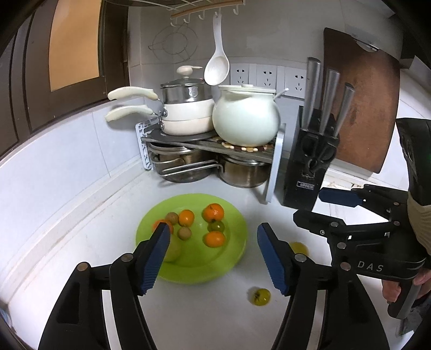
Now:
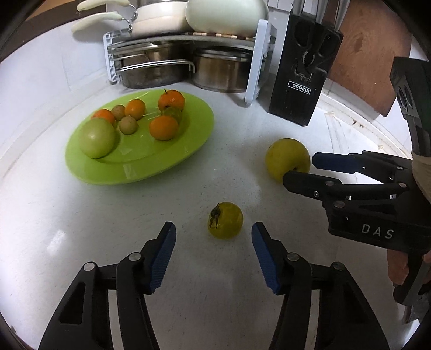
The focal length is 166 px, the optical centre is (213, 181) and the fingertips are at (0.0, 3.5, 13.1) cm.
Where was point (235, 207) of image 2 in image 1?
[266, 290]
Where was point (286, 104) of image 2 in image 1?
[296, 199]
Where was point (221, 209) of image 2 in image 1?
[259, 293]
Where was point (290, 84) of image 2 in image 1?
[298, 184]
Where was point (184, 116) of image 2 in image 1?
[224, 224]
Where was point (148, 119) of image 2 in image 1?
[197, 226]
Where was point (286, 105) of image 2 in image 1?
[296, 199]
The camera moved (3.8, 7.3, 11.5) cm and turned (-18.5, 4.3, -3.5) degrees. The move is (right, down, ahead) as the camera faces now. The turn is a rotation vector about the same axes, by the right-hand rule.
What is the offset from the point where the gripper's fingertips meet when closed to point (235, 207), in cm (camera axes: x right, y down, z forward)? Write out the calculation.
In image 1: (266, 290)
Lens distortion: too large to triangulate
Estimated depth ≈ 13.1 cm
Right of the camera = (x - centre x) * depth / focal length = (235 - 213) * 13.1 / 166 = 1.7 cm
Down from the camera = (y - centre y) * depth / focal length = (207 - 181) * 13.1 / 166 = 2.1 cm
From the fingertips = (right, down, depth) - fingertips = (1.7, 2.1, 13.1) - (0.0, 3.5, 13.1) = (1.7, -1.4, 0.0) cm
Between the fingers? maybe
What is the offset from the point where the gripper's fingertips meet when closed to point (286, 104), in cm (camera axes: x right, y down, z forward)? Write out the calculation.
In image 1: (296, 199)
Lens distortion: too large to triangulate
Estimated depth ≈ 25.4 cm
Right of the camera ≈ 13.1 cm
Down from the camera ≈ -13.8 cm
From the fingertips = (right, down, depth) - fingertips = (13.1, -13.8, 25.4) - (0.0, 3.5, 13.1) = (13.1, -17.3, 12.3) cm
Between the fingers? no
